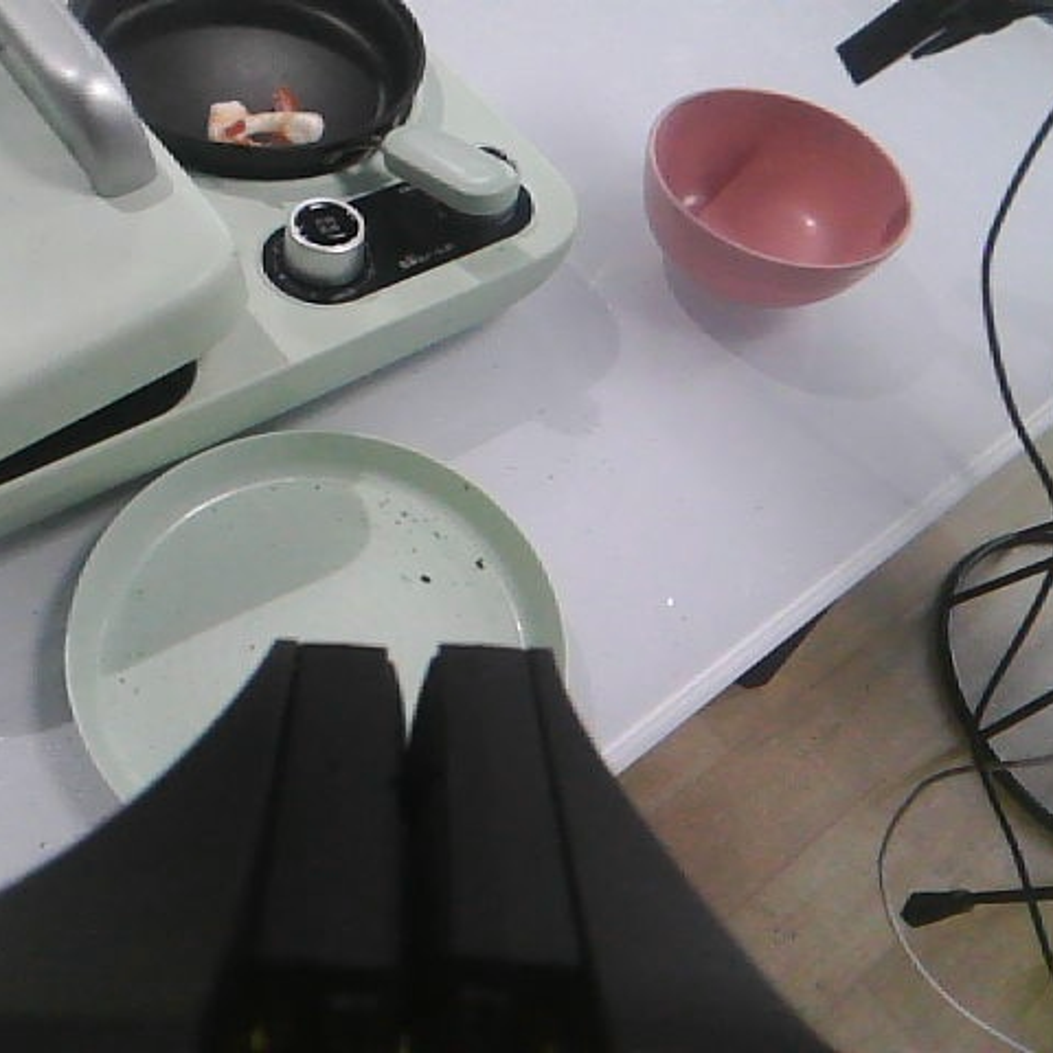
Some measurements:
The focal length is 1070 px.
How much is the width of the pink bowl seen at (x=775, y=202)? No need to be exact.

Somewhere near 14 centimetres.

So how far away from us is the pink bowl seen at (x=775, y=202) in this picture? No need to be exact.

Approximately 58 centimetres.

